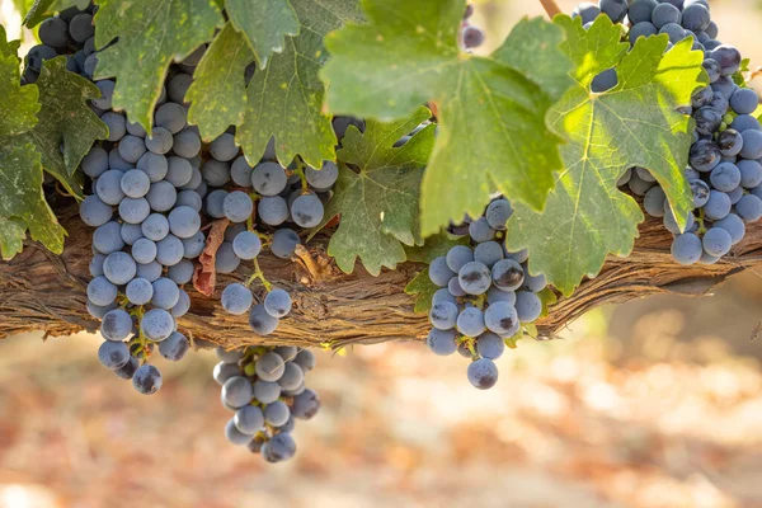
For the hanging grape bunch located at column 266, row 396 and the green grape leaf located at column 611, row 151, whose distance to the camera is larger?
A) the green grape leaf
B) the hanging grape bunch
B)

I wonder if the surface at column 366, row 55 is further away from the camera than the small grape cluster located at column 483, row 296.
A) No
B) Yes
A)

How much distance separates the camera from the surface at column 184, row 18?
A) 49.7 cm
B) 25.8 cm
A)

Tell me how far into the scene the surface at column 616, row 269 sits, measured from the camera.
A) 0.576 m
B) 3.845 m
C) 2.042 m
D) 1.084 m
A)

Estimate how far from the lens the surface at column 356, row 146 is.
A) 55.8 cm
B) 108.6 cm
A)

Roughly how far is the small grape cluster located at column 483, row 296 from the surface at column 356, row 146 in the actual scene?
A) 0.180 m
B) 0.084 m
B)

